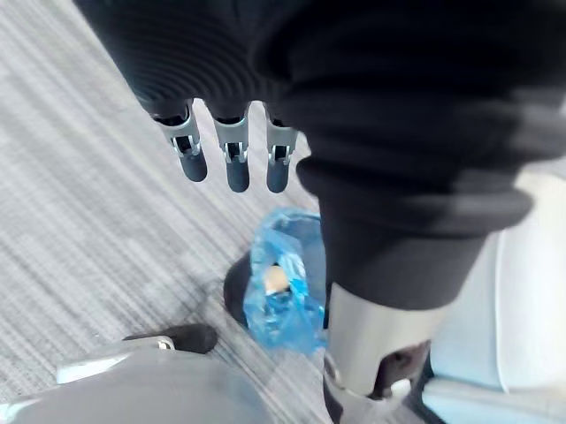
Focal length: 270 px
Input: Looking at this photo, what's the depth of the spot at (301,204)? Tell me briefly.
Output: Close to 28.8in.
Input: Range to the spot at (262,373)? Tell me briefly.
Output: 22.6in.
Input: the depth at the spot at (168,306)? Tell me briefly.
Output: Depth: 21.3in.
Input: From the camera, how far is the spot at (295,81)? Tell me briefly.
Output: About 2.4in from the camera.
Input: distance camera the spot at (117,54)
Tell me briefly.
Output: Its depth is about 2.7in.
